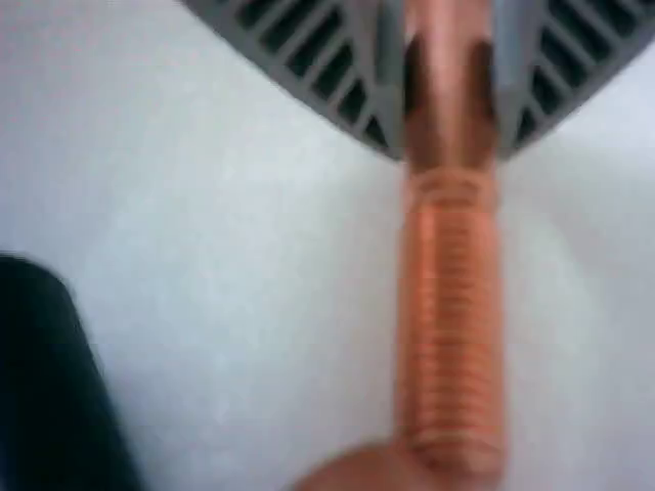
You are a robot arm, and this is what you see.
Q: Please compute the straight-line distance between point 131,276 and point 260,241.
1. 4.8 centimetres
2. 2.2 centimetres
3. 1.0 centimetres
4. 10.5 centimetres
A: 1. 4.8 centimetres
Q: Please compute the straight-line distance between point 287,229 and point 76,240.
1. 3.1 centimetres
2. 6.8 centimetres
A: 2. 6.8 centimetres
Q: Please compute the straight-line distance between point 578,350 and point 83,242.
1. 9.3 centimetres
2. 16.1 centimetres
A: 2. 16.1 centimetres
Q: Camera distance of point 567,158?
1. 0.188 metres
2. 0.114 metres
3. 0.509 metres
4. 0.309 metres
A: 2. 0.114 metres
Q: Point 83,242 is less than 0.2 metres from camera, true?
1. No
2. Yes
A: 2. Yes
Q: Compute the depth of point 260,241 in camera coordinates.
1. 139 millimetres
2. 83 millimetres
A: 1. 139 millimetres
